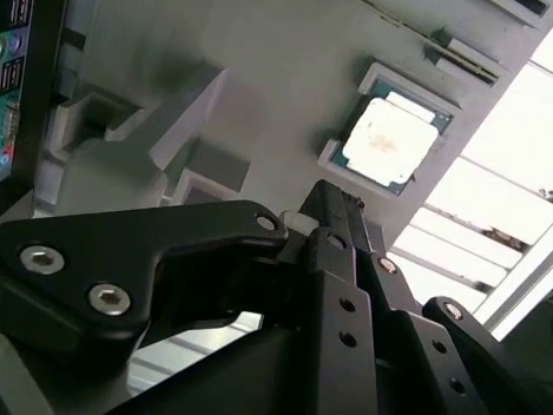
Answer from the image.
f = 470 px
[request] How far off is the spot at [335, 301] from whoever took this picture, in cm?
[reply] 9.3
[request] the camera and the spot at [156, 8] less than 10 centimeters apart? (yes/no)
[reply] no
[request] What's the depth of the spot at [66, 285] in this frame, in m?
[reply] 0.072
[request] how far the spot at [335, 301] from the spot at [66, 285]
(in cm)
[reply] 4.9
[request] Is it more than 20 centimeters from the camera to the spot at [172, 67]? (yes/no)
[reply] yes
